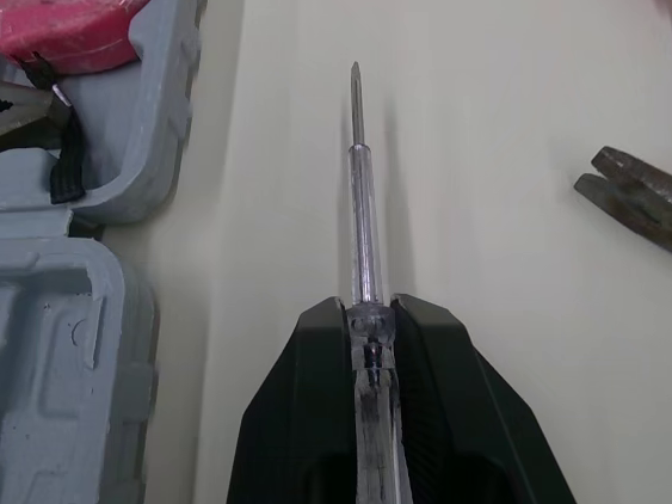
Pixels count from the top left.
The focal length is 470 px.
the point at 337,139 distance from lens (inches): 5.1
viewer distance to the screwdriver at 362,194 (inches): 4.3
estimated depth of the point at 119,387 (inches): 3.8
viewer distance to the point at 125,185 (inches): 4.4
the point at 167,211 camera range (inches): 5.0
